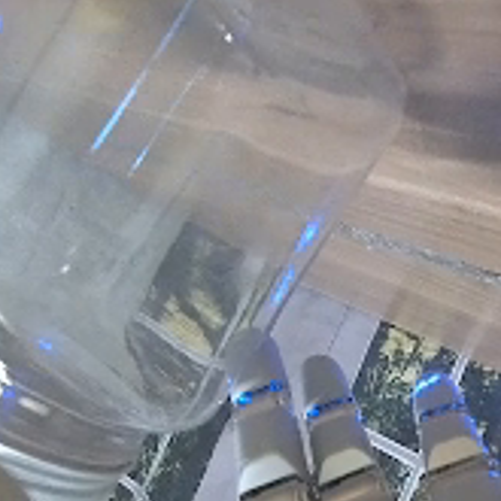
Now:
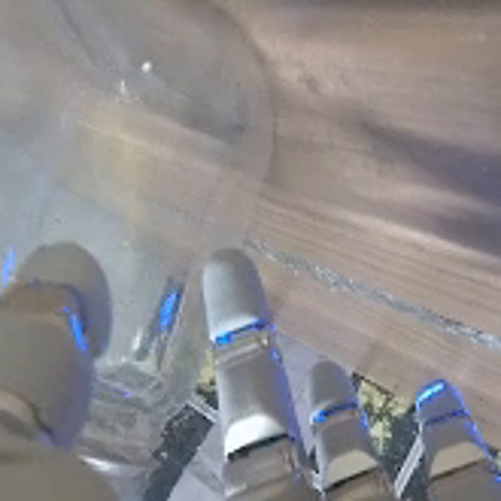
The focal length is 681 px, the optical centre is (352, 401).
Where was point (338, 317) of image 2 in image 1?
[367, 269]
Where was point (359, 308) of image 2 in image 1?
[394, 262]
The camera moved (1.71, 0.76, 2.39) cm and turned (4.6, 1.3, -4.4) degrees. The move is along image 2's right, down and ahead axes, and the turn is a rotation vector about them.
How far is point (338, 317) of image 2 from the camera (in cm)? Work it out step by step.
Same point in image 1: (367, 269)
Lens distortion: small, but non-square pixels can throw off triangulation
Depth by eye ≈ 47.7 cm
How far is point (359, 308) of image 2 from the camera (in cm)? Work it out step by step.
Same point in image 1: (394, 262)
Lens distortion: small, but non-square pixels can throw off triangulation
Depth by eye ≈ 41.2 cm
